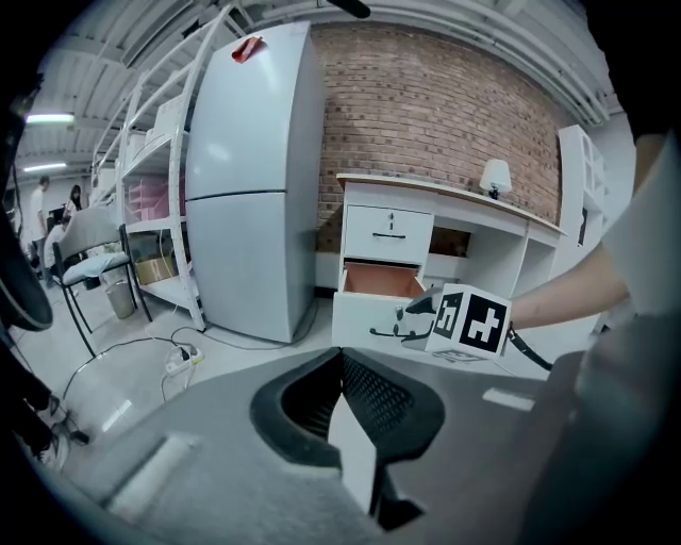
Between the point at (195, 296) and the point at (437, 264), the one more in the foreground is the point at (195, 296).
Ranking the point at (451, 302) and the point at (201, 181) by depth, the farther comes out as the point at (201, 181).
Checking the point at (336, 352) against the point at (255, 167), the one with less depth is the point at (336, 352).
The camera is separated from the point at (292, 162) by 0.51 metres.
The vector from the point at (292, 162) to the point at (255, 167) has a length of 0.13 metres.
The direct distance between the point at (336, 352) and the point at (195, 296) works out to 0.94 metres.
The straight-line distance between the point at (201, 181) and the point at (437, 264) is 1.36 metres.
